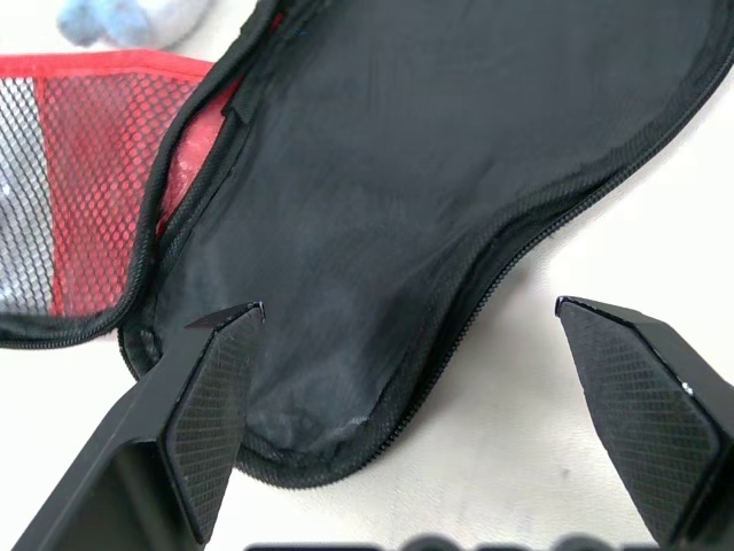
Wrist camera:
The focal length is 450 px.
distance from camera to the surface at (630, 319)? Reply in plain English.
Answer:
The depth is 8.1 cm.
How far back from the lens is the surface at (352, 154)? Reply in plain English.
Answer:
Its depth is about 18.1 cm.
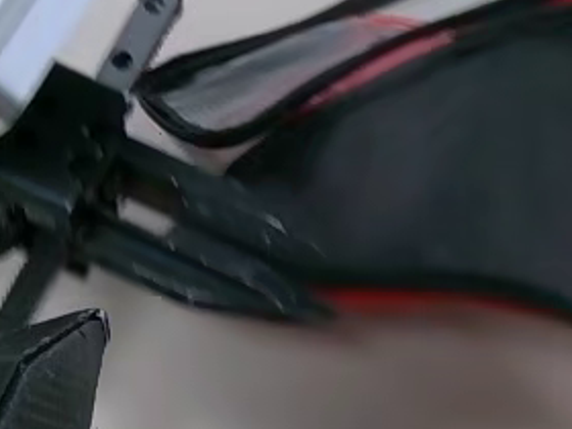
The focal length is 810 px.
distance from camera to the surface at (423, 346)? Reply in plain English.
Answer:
The depth is 27.5 cm.
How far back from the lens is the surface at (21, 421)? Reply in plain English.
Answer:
Its depth is about 7.4 cm.
